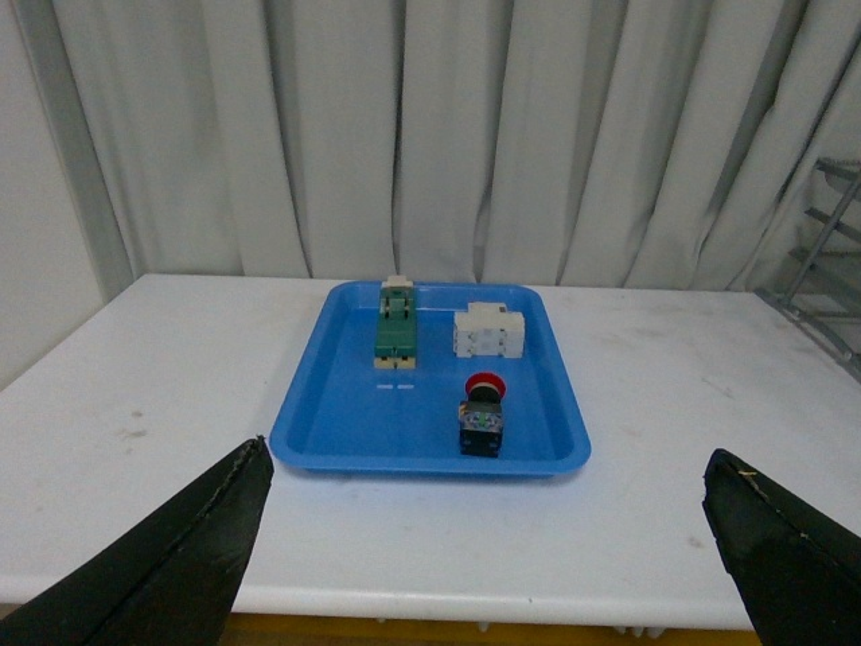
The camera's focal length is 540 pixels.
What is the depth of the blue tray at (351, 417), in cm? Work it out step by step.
Real size ~ 25.5 cm
Edge pixels: (295, 375), (568, 382)
Apparent size = sqrt((568 - 295)**2 + (382 - 375)**2) = 273 px
Distance from the camera = focal length * real size / apparent size = 540 * 25.5 / 273 = 50.4 cm
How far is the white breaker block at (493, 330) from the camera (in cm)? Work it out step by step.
Real size ~ 7.3 cm
Edge pixels: (455, 330), (523, 330)
Apparent size = 523 - 455 = 68 px
Distance from the camera = focal length * real size / apparent size = 540 * 7.3 / 68 = 58.0 cm
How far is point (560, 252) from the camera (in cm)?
71.1
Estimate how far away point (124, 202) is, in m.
0.693
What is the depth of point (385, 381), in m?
0.554
